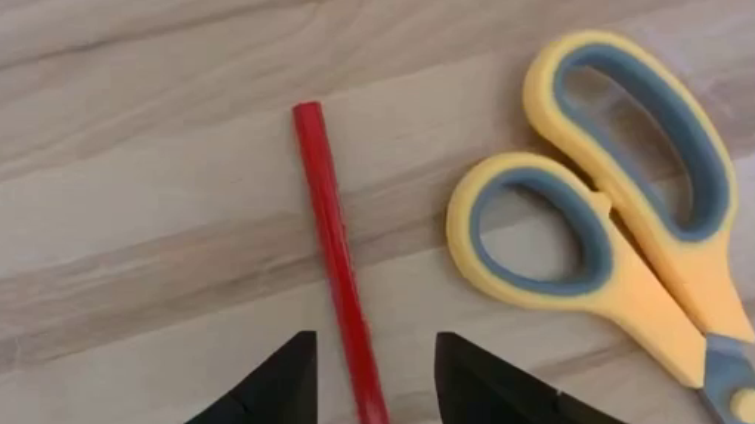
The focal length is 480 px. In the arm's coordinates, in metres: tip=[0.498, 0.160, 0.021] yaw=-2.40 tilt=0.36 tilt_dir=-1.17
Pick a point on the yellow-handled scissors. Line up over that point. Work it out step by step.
Yellow-handled scissors: pixel (674, 308)
Where the gripper would land: (360, 337)
Gap right in the image ≈ 0.085 m
Gap up in the image ≈ 0.007 m
Image right, in the arm's axes = (cos(yaw), sin(yaw)) = (cos(-2.40), sin(-2.40)) = (-0.737, -0.675)
Image up, in the arm's axes = (-sin(yaw), cos(yaw)) = (0.675, -0.737)
Move = gap right × image right + gap up × image up = 0.085 × (-0.737, -0.675) + 0.007 × (0.675, -0.737) = (-0.058, -0.063) m
Goal = tip + move = (0.498, 0.160) + (-0.058, -0.063) = (0.440, 0.097) m
Length of the move = √((-0.058)² + (-0.063)²) = 0.086 m
Lined up before the move (within 0.02 m)? 0.086 ≥ 0.02, so no
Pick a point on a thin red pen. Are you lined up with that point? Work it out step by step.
Thin red pen: pixel (306, 111)
Where the gripper would land: (360, 337)
Gap right in the image ≈ -0.015 m
Gap up in the image ≈ 0.057 m
Image right, in the arm's axes = (cos(yaw), sin(yaw)) = (cos(-2.40), sin(-2.40)) = (-0.737, -0.675)
Image up, in the arm's axes = (-sin(yaw), cos(yaw)) = (0.675, -0.737)
Move = gap right × image right + gap up × image up = -0.015 × (-0.737, -0.675) + 0.057 × (0.675, -0.737) = (0.050, -0.032) m
Goal = tip + move = (0.498, 0.160) + (0.050, -0.032) = (0.548, 0.128) m
Length of the move = √(0.050² + (-0.032)²) = 0.059 m
Lined up (within 0.02 m)? 0.059 ≥ 0.02, so no
